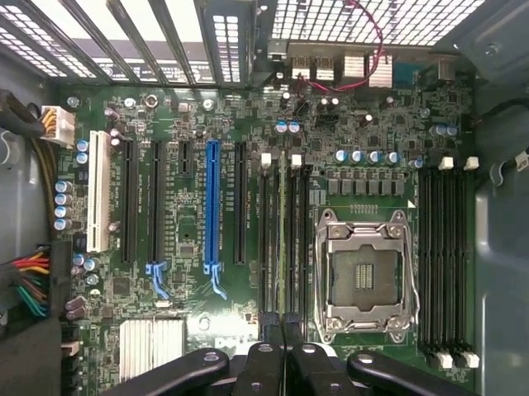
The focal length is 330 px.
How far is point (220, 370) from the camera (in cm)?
9.3
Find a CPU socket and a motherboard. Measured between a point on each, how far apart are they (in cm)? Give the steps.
CPU socket: pixel (364, 284), depth ≈ 24.9 cm
Motherboard: pixel (219, 208), depth ≈ 24.5 cm
Gap in the image plane ≈ 12.5 cm
Depth gap = 24.9 − 24.5 = 0.4 cm
Straight-line distance = √(gap in the image plane² + depth gap²) = √(12.5² + 0.4²) = 12.5 cm
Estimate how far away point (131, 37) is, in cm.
17.7
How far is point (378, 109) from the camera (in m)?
0.26
